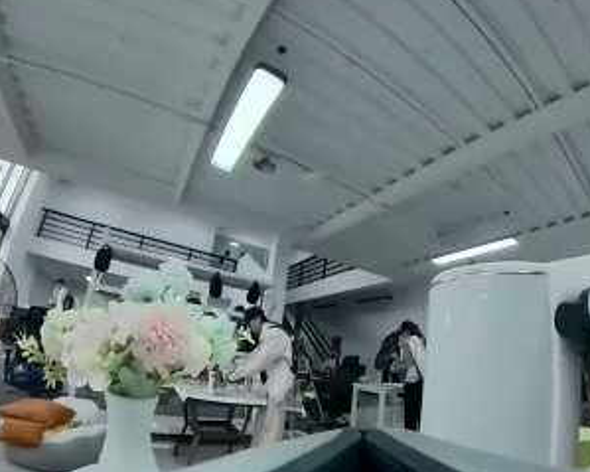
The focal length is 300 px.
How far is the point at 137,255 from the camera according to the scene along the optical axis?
3.125m

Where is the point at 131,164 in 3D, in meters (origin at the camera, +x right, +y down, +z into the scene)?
(-1.931, -0.861, 3.457)

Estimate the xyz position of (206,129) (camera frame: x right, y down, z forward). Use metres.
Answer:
(-0.743, -0.882, 2.485)

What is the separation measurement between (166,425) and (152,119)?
3004 mm

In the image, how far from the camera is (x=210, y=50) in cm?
199.5

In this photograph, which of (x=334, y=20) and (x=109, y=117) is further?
(x=109, y=117)

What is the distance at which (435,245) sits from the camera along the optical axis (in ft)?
13.321

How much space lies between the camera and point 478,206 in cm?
306.0

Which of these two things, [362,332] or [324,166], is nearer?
[324,166]

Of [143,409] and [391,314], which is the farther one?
[391,314]

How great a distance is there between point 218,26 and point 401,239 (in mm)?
3423

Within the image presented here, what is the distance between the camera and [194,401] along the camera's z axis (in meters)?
1.987

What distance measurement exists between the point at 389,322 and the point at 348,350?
2.940 feet

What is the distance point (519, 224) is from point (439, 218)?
3.633 ft

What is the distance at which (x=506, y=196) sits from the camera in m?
2.769

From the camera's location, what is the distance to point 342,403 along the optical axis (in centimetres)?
371.9

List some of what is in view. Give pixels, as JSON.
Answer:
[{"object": "kettle", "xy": [510, 368]}]

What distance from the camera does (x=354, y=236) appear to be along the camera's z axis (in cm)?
426.5
